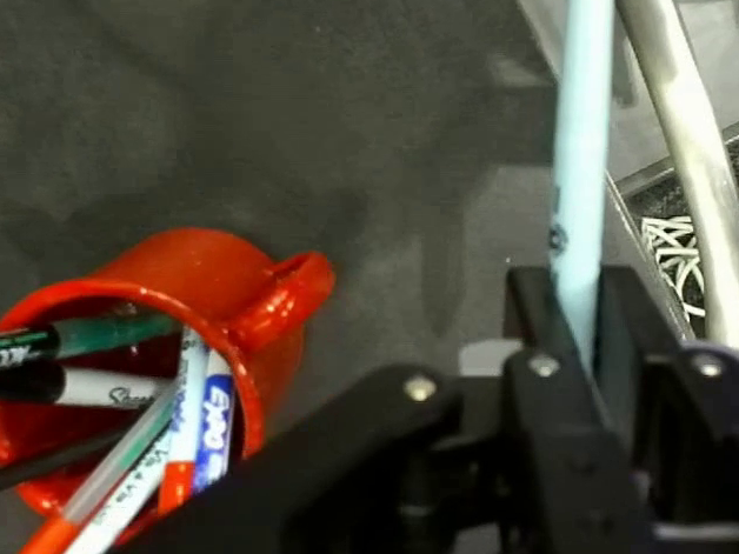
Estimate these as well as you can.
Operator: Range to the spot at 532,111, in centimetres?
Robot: 30.3 cm
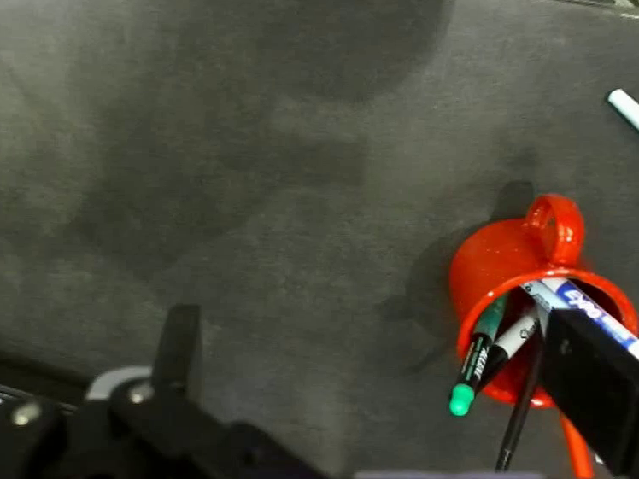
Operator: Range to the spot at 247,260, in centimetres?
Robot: 43.5 cm
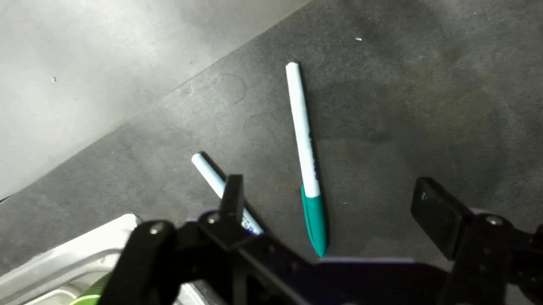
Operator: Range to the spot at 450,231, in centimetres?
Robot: 12.9 cm
